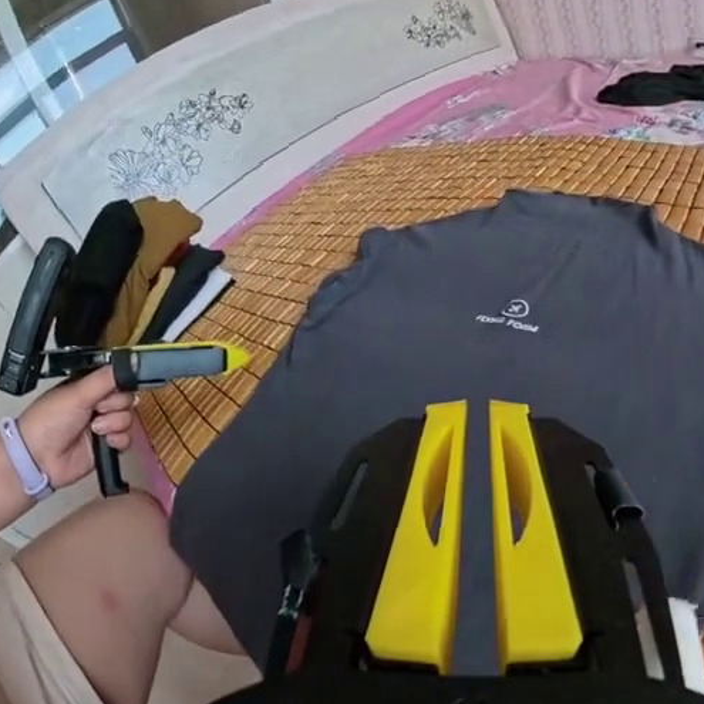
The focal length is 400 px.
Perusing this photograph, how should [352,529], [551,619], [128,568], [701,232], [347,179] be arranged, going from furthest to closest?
[347,179] > [128,568] > [701,232] > [352,529] > [551,619]

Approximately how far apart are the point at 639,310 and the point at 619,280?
4.9cm

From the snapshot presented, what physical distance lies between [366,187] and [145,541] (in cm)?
78.3

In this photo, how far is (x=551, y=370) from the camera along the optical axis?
0.301m

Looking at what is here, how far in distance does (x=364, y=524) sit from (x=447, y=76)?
1.745 metres

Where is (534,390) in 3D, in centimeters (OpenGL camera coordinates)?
(14.5, -2.9, -29.5)

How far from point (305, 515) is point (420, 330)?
21.5cm

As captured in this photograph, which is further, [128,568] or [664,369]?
[128,568]

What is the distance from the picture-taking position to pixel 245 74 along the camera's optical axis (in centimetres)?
103.5

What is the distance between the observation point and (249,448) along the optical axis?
42.1cm

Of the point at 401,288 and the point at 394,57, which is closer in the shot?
the point at 401,288

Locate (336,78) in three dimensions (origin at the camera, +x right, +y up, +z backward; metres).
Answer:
(-0.105, 0.885, -1.173)

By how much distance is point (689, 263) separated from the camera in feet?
0.994

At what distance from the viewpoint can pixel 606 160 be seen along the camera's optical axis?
0.533 m

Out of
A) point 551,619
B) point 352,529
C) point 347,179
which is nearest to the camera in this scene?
point 551,619

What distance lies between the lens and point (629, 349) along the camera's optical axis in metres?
0.277

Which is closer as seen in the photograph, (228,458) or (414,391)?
(414,391)

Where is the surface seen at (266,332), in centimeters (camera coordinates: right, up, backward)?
(-12.5, 3.0, -58.8)

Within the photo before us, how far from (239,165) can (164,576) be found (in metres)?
1.029

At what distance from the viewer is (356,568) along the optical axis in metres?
0.068

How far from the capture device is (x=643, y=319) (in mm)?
289

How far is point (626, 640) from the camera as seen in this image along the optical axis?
0.041m

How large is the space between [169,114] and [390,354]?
3.330 feet
